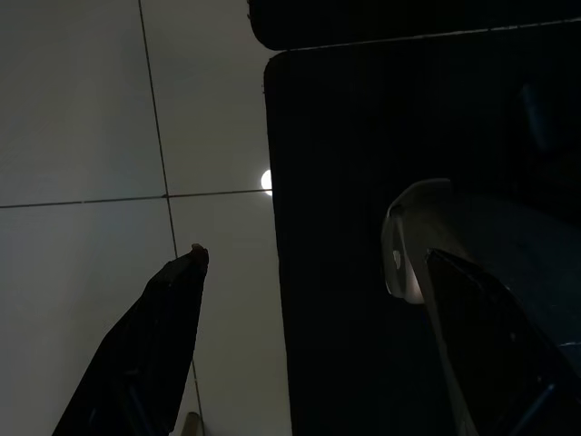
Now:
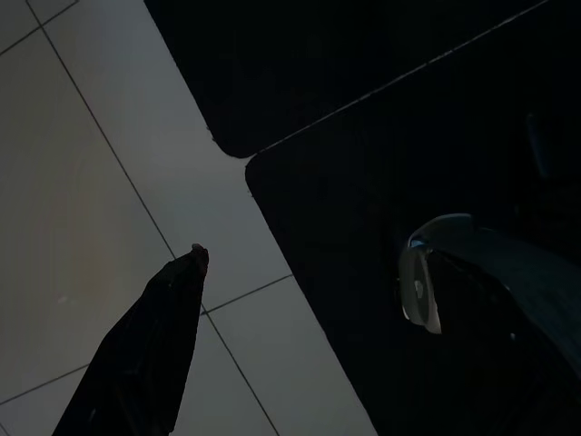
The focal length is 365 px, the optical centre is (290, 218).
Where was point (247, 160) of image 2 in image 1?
[274, 53]
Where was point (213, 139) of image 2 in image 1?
[249, 15]
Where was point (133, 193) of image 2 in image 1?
[141, 38]
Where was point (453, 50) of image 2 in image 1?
[518, 26]
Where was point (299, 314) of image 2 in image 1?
[261, 233]
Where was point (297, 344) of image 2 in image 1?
[247, 263]
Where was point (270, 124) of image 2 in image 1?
[311, 26]
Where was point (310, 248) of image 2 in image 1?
[299, 170]
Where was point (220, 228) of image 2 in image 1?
[217, 113]
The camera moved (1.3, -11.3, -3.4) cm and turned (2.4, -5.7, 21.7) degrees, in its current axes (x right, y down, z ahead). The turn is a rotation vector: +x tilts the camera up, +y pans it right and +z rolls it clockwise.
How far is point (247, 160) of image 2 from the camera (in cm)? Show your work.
In image 1: (274, 53)
Lens distortion: small
Without the rotation = (274, 53) rotated by (-2.4, 5.7, -21.7) degrees = (254, 82)
Disparity in y = 82 - 160 = -78 px
Pixels from centre = 82 - 218 = -136 px
Depth = (focal length · move down - pixels from centre · move ahead) / disparity = (365 · (-11.3) - (-136) · (-3.4)) / (-78) = (-4124.5 - 462.4) / (-78) = -4586.9 / (-78) = 58.8 cm
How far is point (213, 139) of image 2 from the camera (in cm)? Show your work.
In image 1: (249, 15)
Lens distortion: small
Without the rotation = (249, 15) rotated by (-2.4, 5.7, -21.7) degrees = (219, 59)
Disparity in y = 59 - 139 = -80 px
Pixels from centre = 59 - 218 = -159 px
Depth = (focal length · move down - pixels from centre · move ahead) / disparity = (365 · (-11.3) - (-159) · (-3.4)) / (-80) = (-4124.5 - 540.6) / (-80) = -4665.1 / (-80) = 58.3 cm
